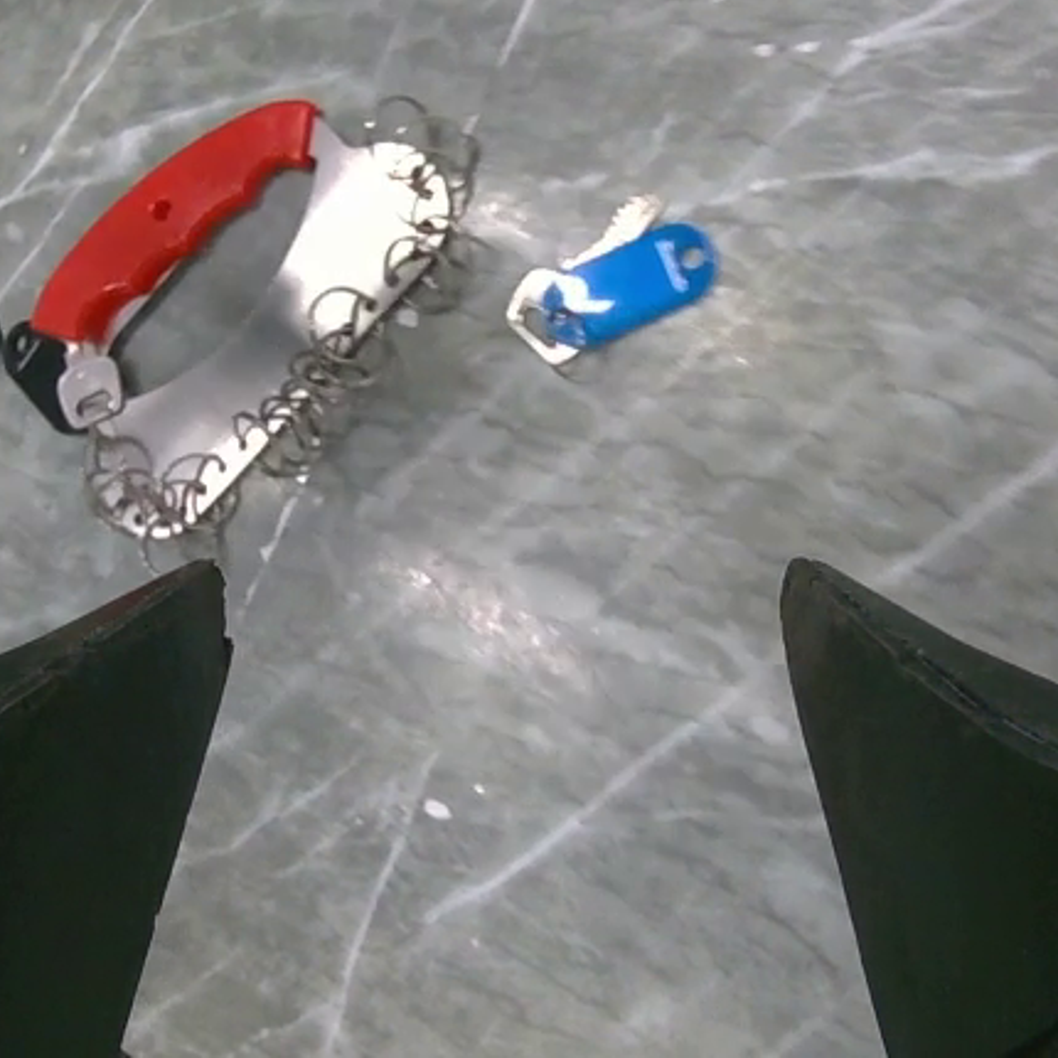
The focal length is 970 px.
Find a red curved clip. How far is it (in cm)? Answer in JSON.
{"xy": [180, 202], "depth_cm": 30.4}
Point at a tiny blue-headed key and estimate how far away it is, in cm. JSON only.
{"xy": [606, 296], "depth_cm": 25.9}
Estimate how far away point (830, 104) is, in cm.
24.7
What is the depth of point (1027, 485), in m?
0.230
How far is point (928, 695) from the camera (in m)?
0.095
